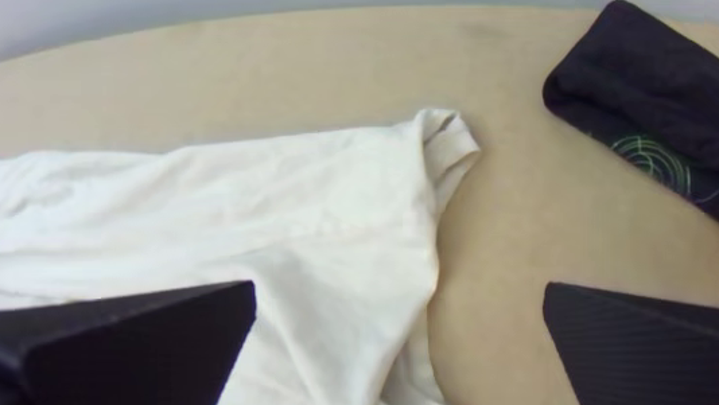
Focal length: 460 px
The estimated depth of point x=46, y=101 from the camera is 0.45 m.
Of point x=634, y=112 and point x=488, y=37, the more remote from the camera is point x=488, y=37.
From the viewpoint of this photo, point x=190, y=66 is 0.42 m away.
